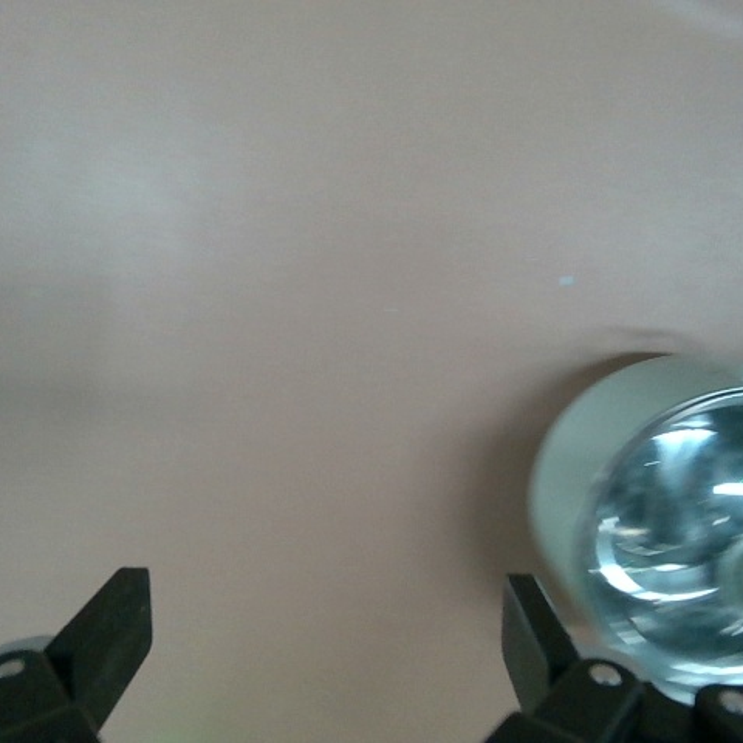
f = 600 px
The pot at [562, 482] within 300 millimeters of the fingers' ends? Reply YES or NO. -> NO
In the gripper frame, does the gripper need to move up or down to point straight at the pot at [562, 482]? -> down
